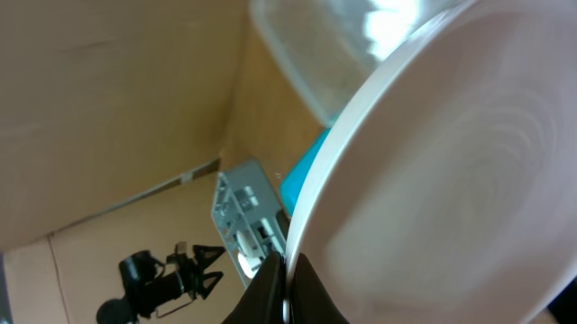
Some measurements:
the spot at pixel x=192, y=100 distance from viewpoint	28.8in
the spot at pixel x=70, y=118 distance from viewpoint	22.6in
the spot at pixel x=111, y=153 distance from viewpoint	29.6in
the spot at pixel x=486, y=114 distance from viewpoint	4.1in
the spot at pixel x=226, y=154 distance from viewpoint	42.5in
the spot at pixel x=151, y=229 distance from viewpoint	47.1in
